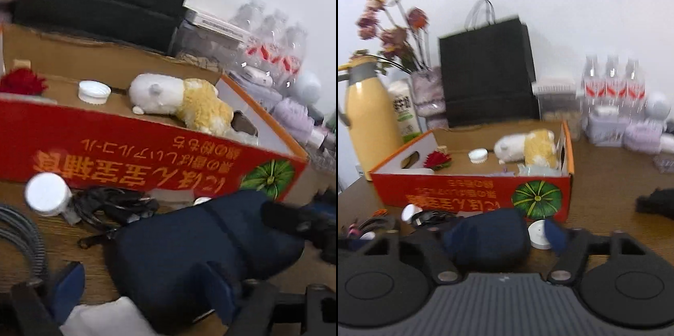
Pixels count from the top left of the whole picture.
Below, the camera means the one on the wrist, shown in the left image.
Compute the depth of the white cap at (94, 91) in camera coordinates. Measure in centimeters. Roughly 34.1 cm from the viewpoint.
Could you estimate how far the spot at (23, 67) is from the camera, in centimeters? 28.5 cm from the camera.
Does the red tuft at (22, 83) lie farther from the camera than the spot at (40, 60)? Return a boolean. False
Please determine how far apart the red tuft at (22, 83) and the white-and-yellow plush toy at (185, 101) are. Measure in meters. I get 0.192 m.
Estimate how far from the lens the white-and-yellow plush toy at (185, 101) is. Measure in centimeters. Around 36.4 cm.
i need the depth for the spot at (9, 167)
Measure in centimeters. Around 18.9 cm.
